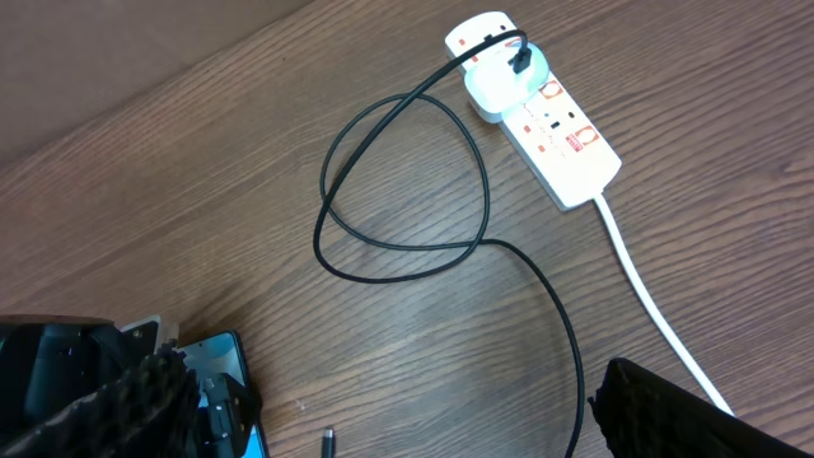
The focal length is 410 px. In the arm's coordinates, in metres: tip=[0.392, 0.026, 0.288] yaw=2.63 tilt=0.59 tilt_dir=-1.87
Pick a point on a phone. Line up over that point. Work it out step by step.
Phone: pixel (216, 356)
Going straight down, the gripper lands at: (447, 311)
Offset right in the picture ≈ -0.219 m
Offset up in the picture ≈ -0.047 m
Picture right, in the arm's axes = (cos(yaw), sin(yaw)) = (cos(2.63), sin(2.63)) = (-0.872, 0.490)
Picture up, in the arm's axes = (-sin(yaw), cos(yaw)) = (-0.490, -0.872)
Move = offset right × picture right + offset up × picture up = -0.219 × (-0.872, 0.490) + (-0.047) × (-0.490, -0.872) = (0.214, -0.066) m
New position = tip + move = (0.392, 0.026) + (0.214, -0.066) = (0.606, -0.040) m
Distance to move = √(0.214² + (-0.066)²) = 0.224 m
Lined up to begin with (within 0.02 m)? 0.224 ≥ 0.02, so no
